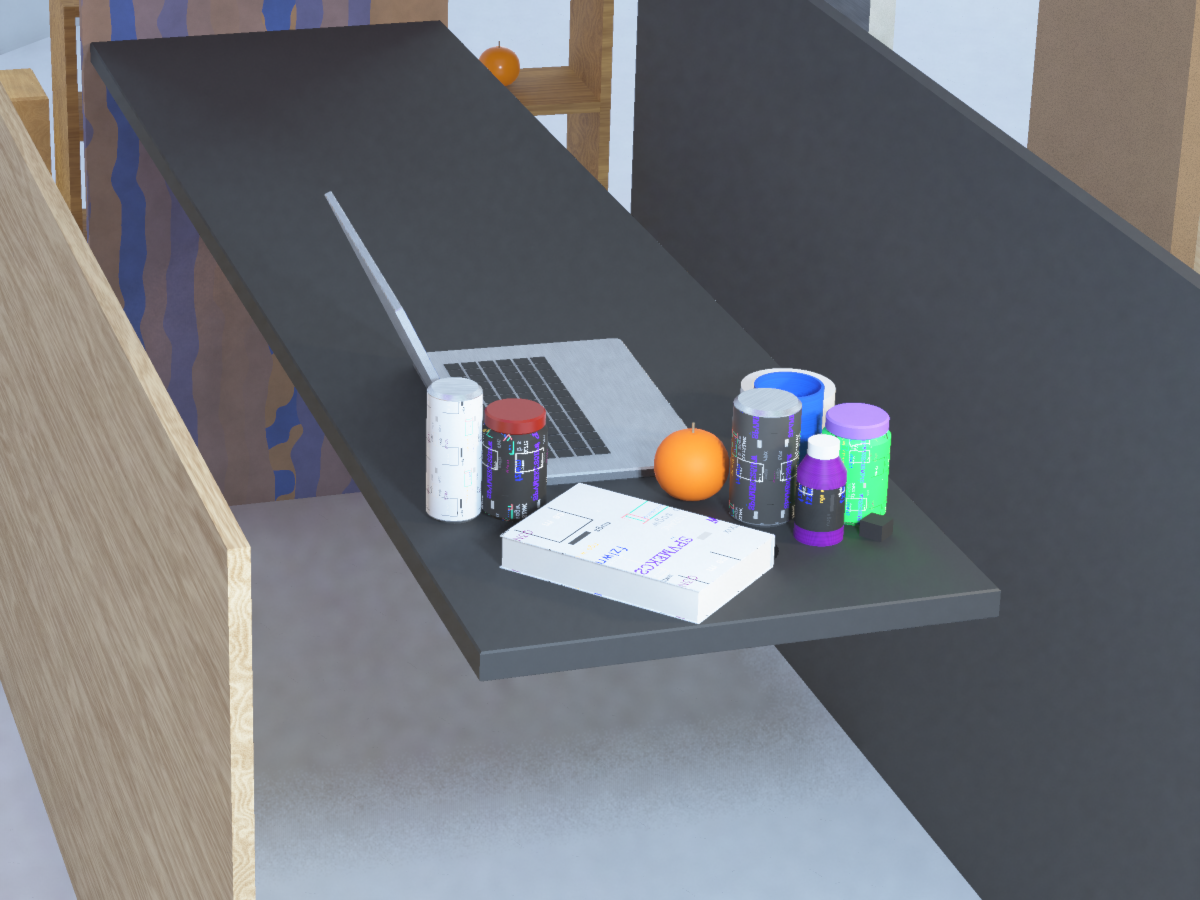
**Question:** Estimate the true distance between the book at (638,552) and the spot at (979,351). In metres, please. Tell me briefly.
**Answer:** The distance is about 0.89 m.

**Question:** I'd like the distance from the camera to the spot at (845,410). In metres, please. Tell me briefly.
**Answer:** Looks like 3.22 m.

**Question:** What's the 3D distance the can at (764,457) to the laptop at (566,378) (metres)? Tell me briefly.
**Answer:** About 0.40 m, straight-line.

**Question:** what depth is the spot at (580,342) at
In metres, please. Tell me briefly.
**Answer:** Approximately 3.62 m.

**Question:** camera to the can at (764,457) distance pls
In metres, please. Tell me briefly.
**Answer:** 3.19 m or so.

